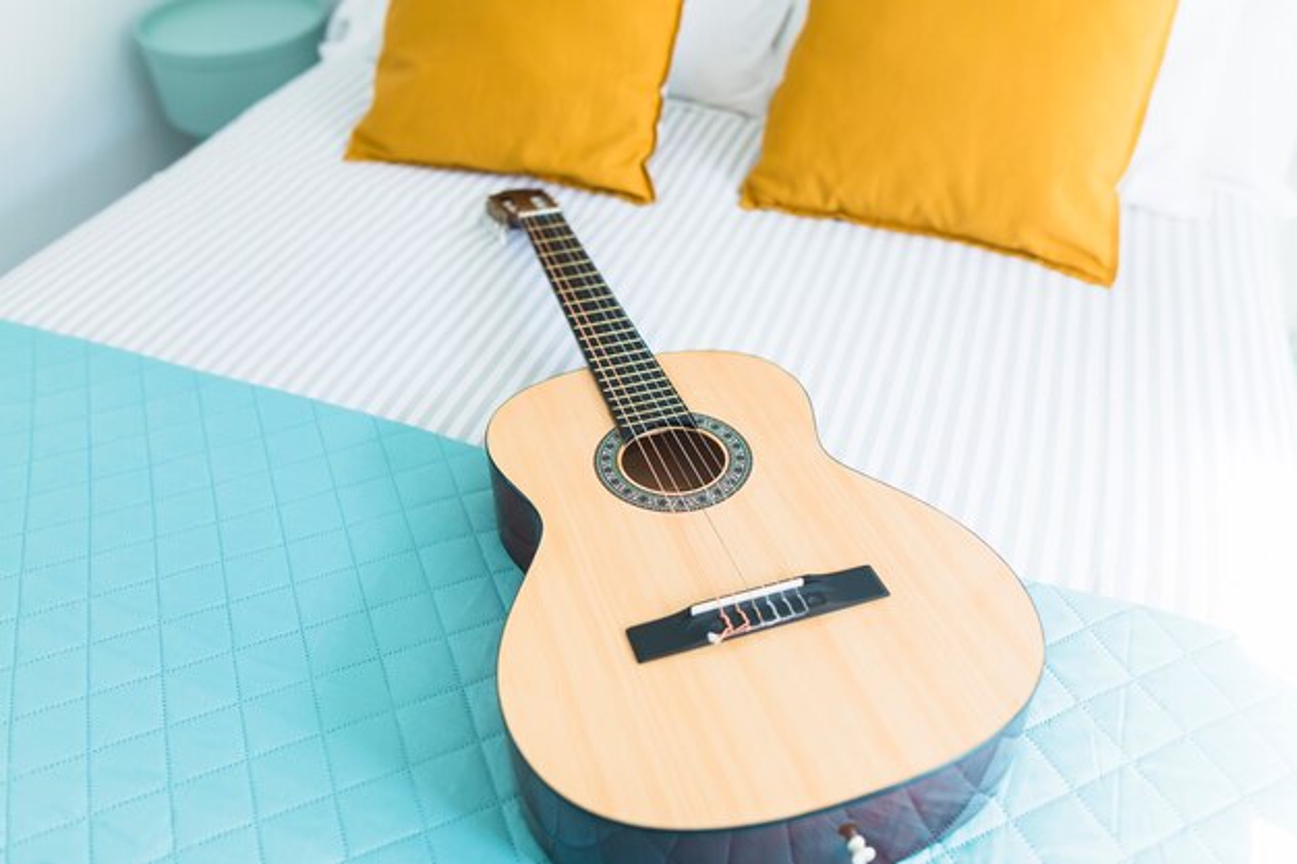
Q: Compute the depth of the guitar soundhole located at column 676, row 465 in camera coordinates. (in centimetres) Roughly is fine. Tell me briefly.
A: Roughly 121 centimeters.
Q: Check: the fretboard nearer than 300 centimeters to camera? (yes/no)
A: yes
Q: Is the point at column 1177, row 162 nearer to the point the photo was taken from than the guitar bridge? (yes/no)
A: no
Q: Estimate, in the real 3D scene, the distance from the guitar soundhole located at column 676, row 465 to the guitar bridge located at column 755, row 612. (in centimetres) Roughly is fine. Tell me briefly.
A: Best guess: 19 centimeters.
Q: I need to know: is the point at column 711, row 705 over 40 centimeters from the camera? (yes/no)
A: yes
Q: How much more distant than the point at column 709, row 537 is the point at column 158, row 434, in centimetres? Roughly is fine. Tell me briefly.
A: By about 22 centimeters.
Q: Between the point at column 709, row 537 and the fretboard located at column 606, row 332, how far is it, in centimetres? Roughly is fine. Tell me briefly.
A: ~28 centimeters
